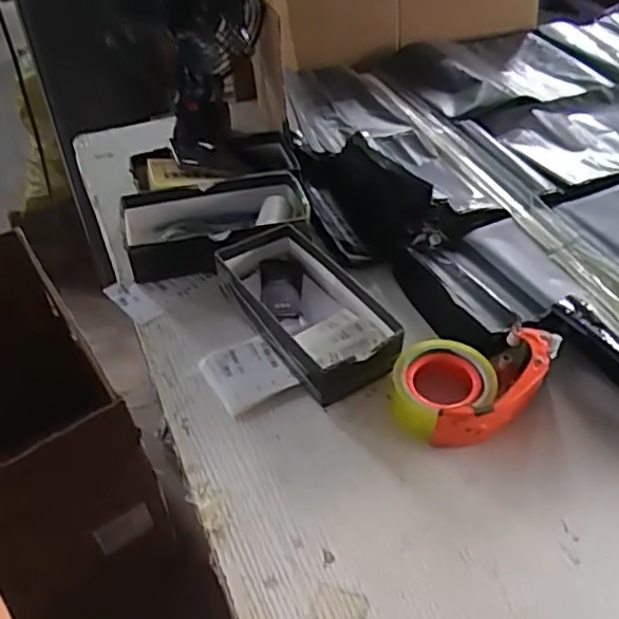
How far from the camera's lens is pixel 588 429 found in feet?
2.06

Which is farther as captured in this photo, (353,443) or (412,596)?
(353,443)

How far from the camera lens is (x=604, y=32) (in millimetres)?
1307

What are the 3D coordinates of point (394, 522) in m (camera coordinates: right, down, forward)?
(0.073, 0.183, 0.572)

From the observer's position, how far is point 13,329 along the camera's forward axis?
1.29m

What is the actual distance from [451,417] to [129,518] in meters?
0.82

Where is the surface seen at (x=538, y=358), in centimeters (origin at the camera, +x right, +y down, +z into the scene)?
(21.4, 4.6, 62.2)

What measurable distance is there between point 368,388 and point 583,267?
0.965 feet

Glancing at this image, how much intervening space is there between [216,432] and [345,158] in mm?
478

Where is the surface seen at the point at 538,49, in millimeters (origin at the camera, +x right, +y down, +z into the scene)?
(400, -456, 1165)

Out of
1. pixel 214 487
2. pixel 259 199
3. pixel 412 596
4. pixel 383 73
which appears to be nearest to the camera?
pixel 412 596

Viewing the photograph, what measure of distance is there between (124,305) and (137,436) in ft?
1.23

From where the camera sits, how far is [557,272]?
75.6cm

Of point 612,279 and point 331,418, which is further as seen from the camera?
point 612,279

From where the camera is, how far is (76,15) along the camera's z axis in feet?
3.29

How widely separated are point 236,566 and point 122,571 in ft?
3.18

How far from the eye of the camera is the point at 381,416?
0.66 metres

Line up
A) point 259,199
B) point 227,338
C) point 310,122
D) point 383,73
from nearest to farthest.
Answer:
point 227,338, point 259,199, point 310,122, point 383,73

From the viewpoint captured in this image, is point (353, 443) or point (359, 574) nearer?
point (359, 574)

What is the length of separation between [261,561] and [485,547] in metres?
0.19

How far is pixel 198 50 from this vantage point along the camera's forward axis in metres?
0.94

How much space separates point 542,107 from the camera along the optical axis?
41.11 inches

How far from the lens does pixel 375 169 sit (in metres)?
0.90
